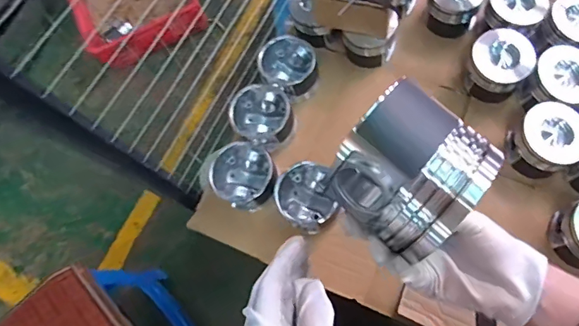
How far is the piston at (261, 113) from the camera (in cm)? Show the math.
Endpoints: (228, 117), (294, 117)
Real span ≈ 12.7 cm
Span in pixels = 294 - 228 = 66 px
Focal length ≈ 440 px
Depth = focal length * real span / span in pixels = 440 * 12.7 / 66 = 84.7 cm
